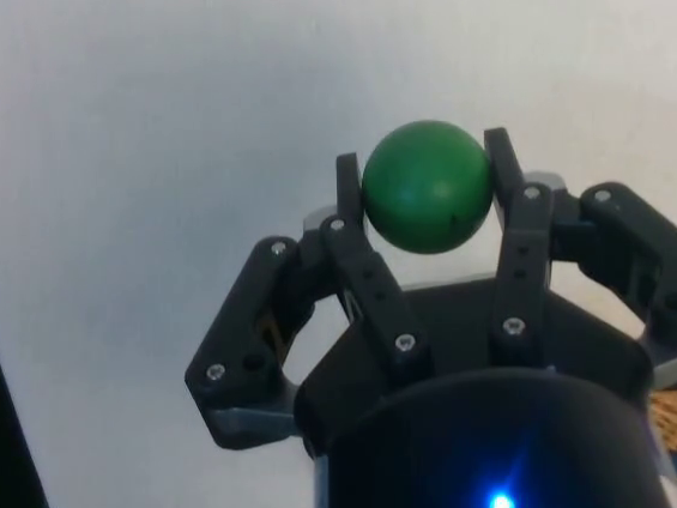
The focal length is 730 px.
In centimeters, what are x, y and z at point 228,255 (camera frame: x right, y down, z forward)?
(-6.1, 0.1, 40.3)

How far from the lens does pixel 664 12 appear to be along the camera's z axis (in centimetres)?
31.9

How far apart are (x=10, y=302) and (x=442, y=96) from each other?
27.5cm

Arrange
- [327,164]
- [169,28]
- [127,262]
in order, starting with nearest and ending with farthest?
[169,28] < [327,164] < [127,262]

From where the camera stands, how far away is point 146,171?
37.5cm

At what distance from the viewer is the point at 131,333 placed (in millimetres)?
439

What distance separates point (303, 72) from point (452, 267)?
13.5 cm

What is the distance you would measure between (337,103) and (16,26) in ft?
0.487

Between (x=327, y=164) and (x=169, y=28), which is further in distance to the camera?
(x=327, y=164)

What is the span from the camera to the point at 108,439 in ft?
1.628

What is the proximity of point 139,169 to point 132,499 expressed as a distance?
0.280 metres

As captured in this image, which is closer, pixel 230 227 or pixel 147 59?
pixel 147 59

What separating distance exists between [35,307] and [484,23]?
0.969 feet

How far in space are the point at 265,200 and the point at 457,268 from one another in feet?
0.366

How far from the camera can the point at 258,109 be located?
352 millimetres

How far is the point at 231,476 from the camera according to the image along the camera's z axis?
515 millimetres

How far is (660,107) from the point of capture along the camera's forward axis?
34.4 centimetres

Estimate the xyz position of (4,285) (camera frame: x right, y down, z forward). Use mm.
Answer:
(-192, 18, 422)

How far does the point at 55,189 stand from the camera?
0.383 meters

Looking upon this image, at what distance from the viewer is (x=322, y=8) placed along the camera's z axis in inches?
12.74

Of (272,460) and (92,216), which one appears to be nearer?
(92,216)

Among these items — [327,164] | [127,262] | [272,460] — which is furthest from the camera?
[272,460]

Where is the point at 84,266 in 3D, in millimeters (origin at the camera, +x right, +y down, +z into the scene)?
(-143, 7, 411)
